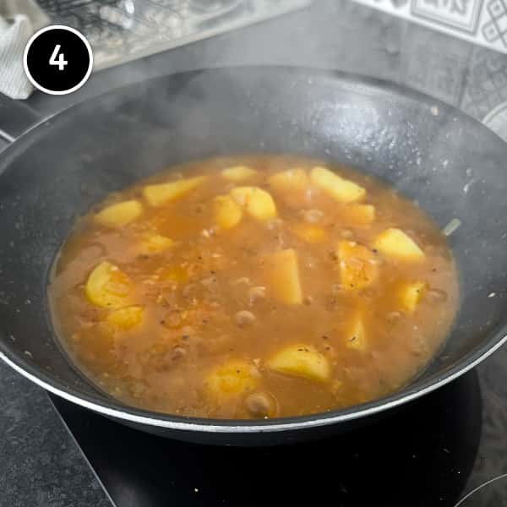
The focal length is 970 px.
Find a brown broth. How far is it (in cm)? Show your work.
Pixel: (245, 305)
Endpoints: (52, 305), (455, 295)
Apparent size = sqrt((455 - 52)^2 + (305 - 295)^2) = 403 px
Physical size: about 24.0 cm
Depth = focal length * physical size / apparent size = 970 * 24.0 / 403 = 57.8 cm
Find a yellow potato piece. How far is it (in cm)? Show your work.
Pixel: (301, 362)
Endpoints: (271, 357), (330, 367)
Apparent size = sqrt((330 - 271)^2 + (367 - 357)^2) = 60 px
Physical size: about 3.3 cm
Depth = focal length * physical size / apparent size = 970 * 3.3 / 60 = 53.4 cm
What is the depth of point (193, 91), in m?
0.672
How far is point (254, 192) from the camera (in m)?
0.670
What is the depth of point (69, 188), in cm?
63.6
